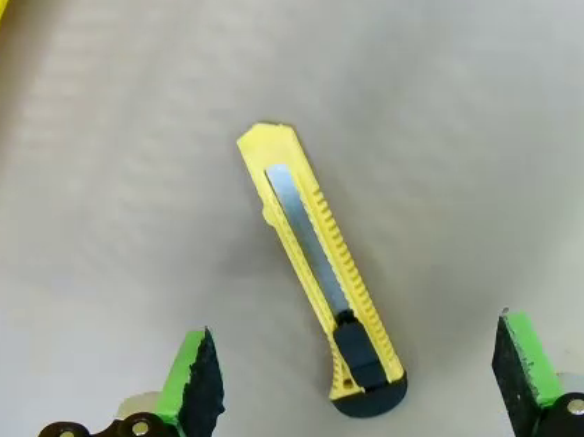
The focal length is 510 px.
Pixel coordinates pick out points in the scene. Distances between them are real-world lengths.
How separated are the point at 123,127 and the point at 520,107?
16.5 centimetres

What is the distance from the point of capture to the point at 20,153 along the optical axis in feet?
0.701

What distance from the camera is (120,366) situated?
0.813ft

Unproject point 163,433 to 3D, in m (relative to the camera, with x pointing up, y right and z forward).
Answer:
(-0.046, -0.028, 0.099)

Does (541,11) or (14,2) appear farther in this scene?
(14,2)

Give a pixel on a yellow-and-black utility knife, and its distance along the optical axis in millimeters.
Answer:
(321, 266), 208 millimeters

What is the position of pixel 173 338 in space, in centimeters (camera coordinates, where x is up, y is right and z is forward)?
(-5.9, -5.8, 23.7)

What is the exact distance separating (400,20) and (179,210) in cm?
12.0

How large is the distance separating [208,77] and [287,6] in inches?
1.65

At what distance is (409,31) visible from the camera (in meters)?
0.179

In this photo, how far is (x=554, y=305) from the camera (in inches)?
8.33

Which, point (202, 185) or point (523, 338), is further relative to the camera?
point (202, 185)

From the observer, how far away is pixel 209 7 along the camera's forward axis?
184mm

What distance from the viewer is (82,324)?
0.242 metres

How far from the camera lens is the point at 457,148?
7.56 inches

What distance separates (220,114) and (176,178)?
34mm

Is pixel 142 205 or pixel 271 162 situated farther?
pixel 142 205

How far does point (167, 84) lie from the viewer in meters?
0.196
